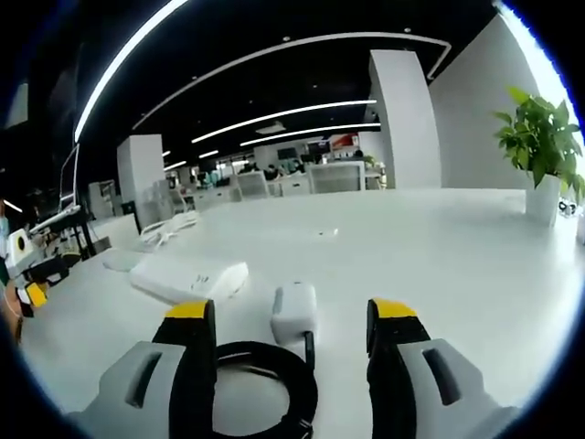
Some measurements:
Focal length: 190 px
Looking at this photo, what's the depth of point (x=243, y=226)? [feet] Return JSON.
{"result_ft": 1.7}

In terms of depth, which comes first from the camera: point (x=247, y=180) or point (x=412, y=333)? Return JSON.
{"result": "point (x=412, y=333)"}

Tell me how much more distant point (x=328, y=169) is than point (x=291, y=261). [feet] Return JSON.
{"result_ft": 3.7}

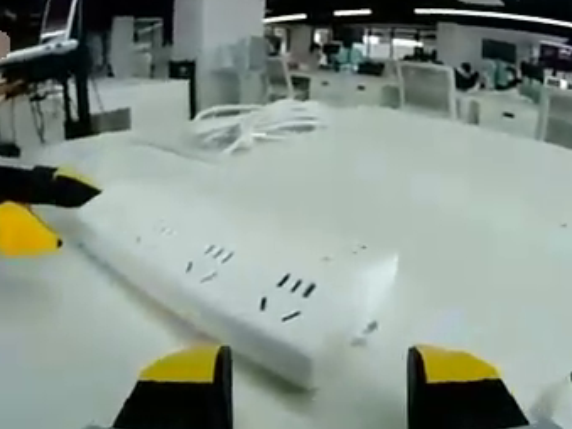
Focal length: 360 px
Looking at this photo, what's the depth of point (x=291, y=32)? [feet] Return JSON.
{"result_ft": 16.1}

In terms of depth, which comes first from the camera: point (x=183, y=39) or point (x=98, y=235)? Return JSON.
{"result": "point (x=98, y=235)"}

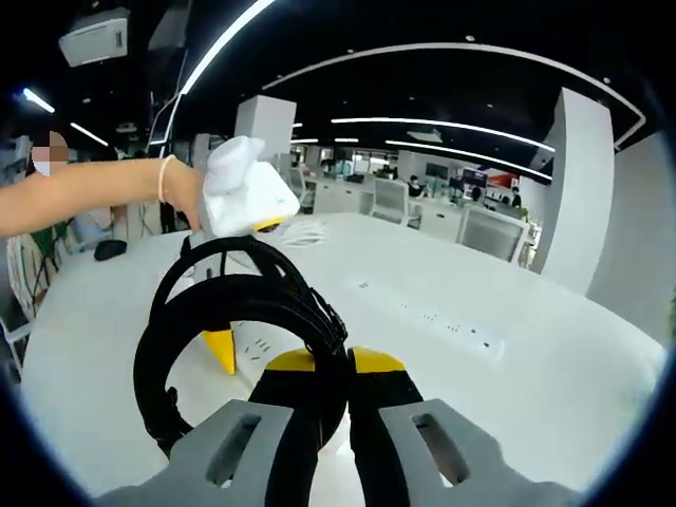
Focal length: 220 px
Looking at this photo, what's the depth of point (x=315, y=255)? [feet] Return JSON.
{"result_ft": 1.6}

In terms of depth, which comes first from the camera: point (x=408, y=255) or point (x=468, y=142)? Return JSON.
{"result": "point (x=408, y=255)"}

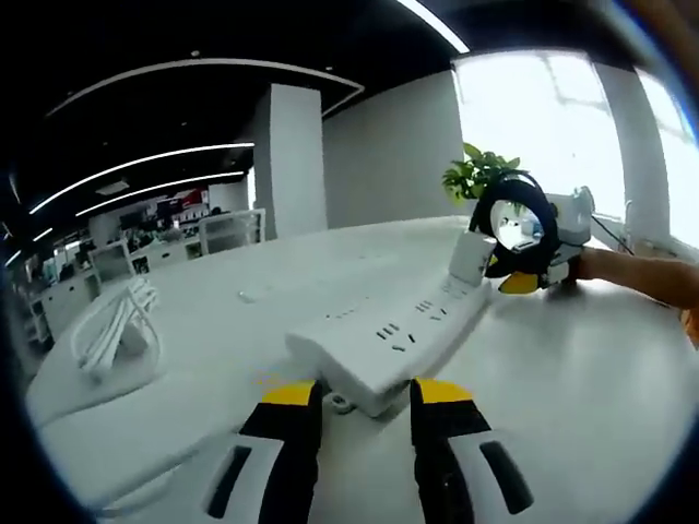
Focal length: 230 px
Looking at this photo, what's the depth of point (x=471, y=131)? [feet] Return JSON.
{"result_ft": 6.2}

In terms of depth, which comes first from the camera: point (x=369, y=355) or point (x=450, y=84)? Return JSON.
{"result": "point (x=369, y=355)"}

